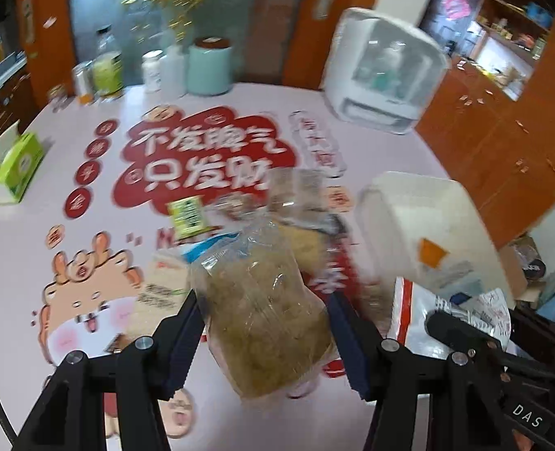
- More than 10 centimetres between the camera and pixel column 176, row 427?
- Yes.
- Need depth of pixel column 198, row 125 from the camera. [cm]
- 45.2 centimetres or so.
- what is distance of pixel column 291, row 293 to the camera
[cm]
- Around 11.4 centimetres.
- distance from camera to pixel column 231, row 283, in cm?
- The depth is 10.3 centimetres.
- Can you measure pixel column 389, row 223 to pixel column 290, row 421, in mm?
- Looks like 279 millimetres.
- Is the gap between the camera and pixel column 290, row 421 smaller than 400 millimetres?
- Yes.
